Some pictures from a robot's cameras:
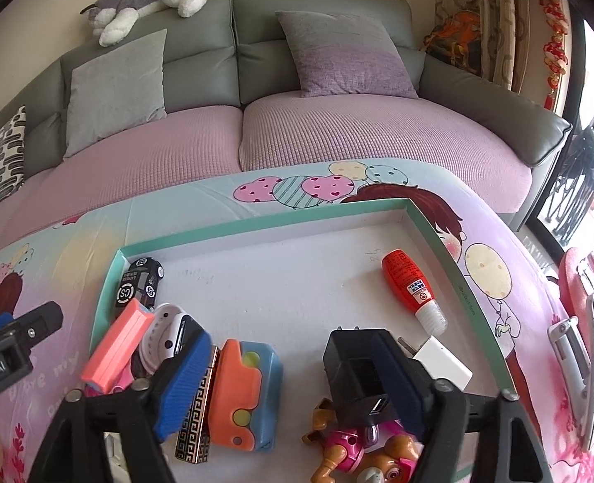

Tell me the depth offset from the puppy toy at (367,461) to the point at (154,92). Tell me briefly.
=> Looks like 51.7 centimetres.
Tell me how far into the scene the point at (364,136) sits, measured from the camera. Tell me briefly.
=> It's 43.5 centimetres away.
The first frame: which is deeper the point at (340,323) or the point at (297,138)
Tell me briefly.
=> the point at (297,138)
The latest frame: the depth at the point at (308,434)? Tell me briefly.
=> The depth is 11.6 centimetres.
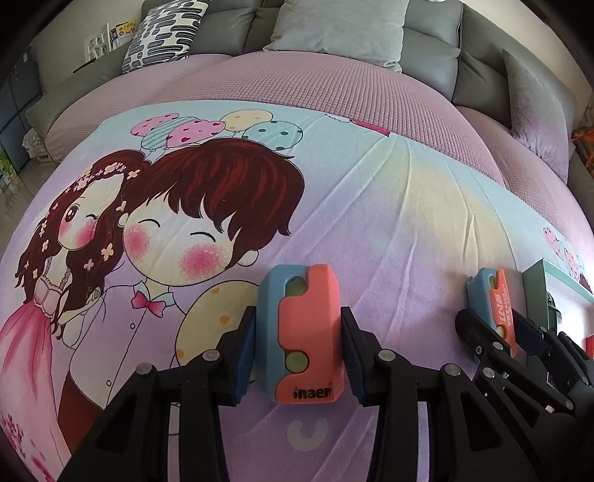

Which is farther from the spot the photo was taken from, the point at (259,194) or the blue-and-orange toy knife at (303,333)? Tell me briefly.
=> The point at (259,194) is the more distant one.
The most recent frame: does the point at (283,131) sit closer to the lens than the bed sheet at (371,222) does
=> nope
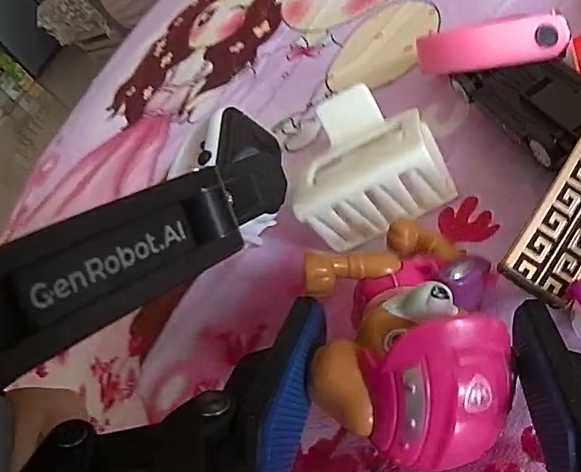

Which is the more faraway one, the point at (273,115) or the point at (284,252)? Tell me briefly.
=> The point at (273,115), I'd say.
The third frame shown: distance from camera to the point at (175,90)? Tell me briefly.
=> Depth: 34.8 centimetres.
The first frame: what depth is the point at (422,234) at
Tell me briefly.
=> It's roughly 21.7 centimetres from the lens.
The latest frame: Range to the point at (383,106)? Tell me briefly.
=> Around 21.4 centimetres.
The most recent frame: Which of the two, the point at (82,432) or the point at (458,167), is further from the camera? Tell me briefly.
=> Looks like the point at (458,167).
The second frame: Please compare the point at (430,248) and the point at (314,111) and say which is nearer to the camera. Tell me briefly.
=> It looks like the point at (430,248) is nearer.
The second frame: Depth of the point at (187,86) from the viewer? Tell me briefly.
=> About 31.7 centimetres from the camera.
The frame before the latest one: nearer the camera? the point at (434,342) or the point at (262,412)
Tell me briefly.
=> The nearer one is the point at (262,412).
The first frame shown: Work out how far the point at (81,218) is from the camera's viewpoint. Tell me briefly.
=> Maybe 30.5 centimetres.
